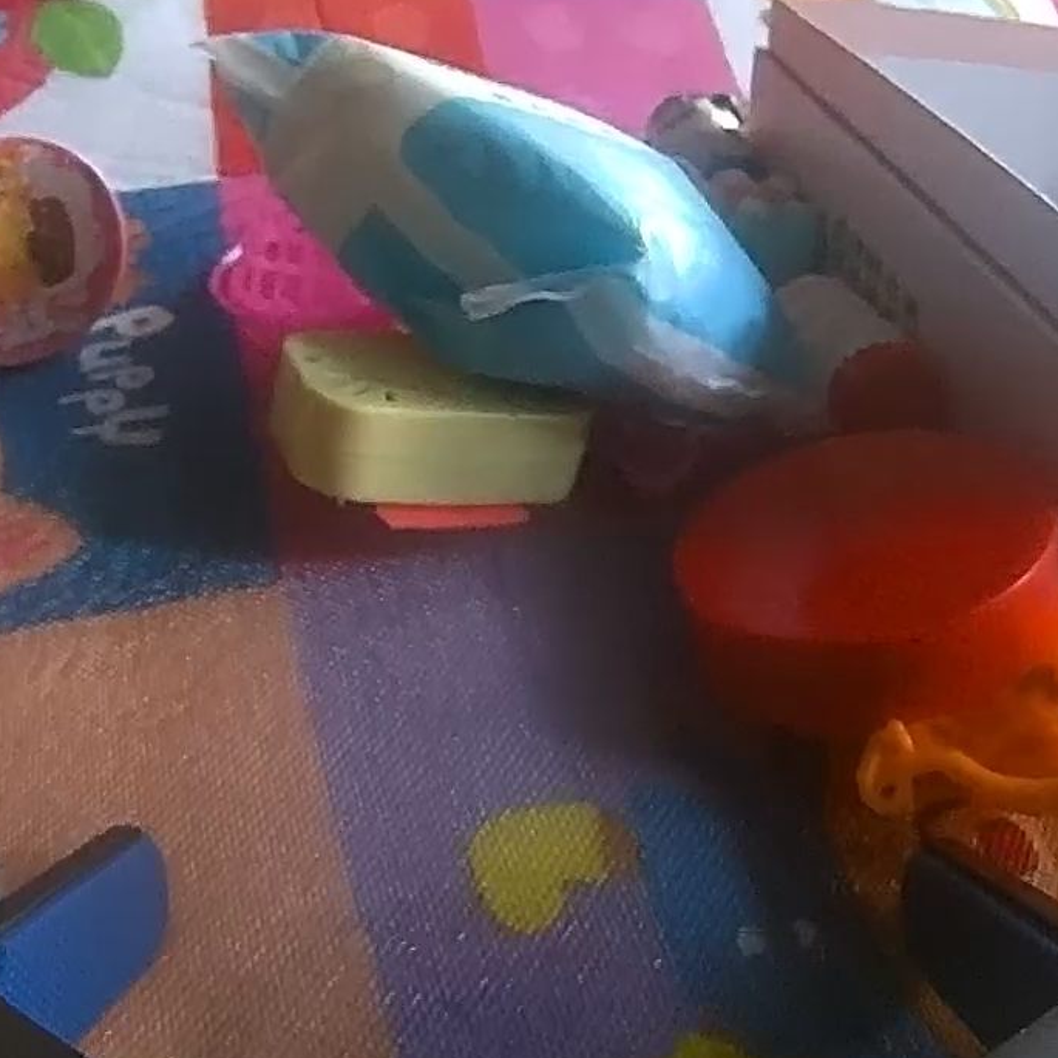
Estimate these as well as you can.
Query: If a caption for this image read 'the pink ball is on the right, the red round lid is on the left', would the caption contain an error?
Result: yes
Query: If the red round lid were shoved straight toward the pink ball, which way would it slide in the camera's view, left or right?
Result: left
Query: Does the pink ball fail to be farther from the camera than the red round lid?
Result: no
Query: In a depth map coloured red for near and blue for far, would the pink ball be bluer than the red round lid?
Result: yes
